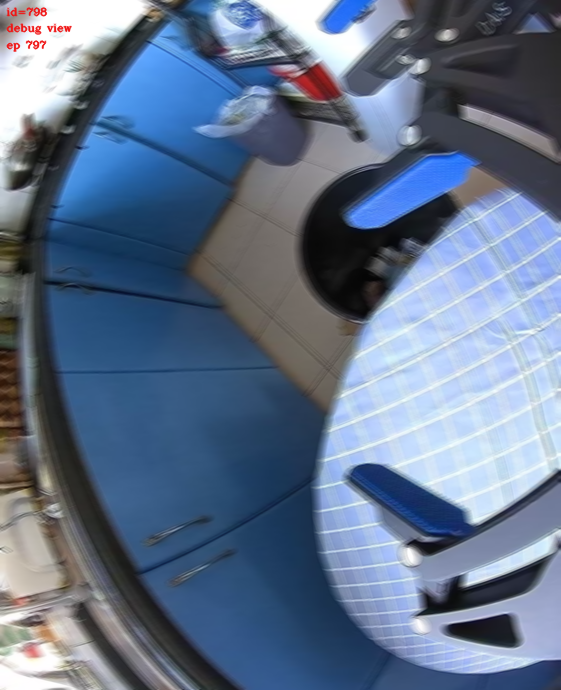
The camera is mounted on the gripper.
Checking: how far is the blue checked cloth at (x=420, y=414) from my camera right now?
0.220 meters.
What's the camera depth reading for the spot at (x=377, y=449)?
0.239 meters.
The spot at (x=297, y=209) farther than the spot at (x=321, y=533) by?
0.762 meters.
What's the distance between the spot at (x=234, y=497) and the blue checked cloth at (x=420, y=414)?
0.352 meters.
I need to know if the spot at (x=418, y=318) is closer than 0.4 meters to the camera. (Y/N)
Y.
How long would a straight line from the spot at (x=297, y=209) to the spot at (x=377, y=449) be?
0.994 meters.
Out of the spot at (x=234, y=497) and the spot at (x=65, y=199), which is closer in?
The spot at (x=234, y=497).
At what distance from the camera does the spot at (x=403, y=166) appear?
0.069 meters.
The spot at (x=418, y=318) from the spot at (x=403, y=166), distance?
0.178 meters.
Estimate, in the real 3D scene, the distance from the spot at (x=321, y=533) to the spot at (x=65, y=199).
1.162 meters.
